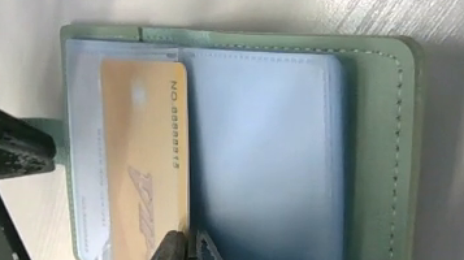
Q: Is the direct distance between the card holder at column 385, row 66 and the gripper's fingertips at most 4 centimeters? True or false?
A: False.
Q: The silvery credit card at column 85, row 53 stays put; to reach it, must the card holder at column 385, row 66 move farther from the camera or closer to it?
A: Farther.
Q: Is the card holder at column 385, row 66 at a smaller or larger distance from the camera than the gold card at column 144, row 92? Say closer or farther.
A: Closer.
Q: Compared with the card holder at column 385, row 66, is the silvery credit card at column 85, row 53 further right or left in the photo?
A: Left.
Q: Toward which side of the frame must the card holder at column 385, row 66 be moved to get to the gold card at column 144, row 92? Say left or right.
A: Left.
